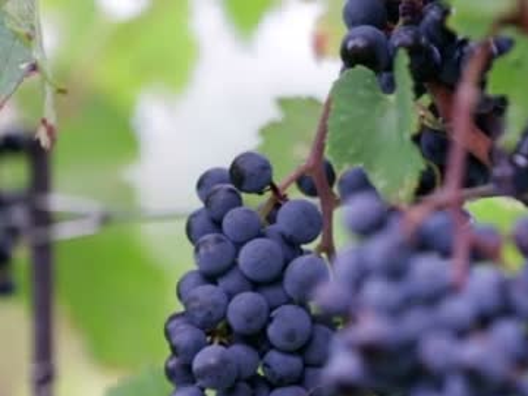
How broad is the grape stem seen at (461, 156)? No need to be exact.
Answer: 5 millimeters
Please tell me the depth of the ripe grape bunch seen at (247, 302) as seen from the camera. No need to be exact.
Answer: 764 millimeters
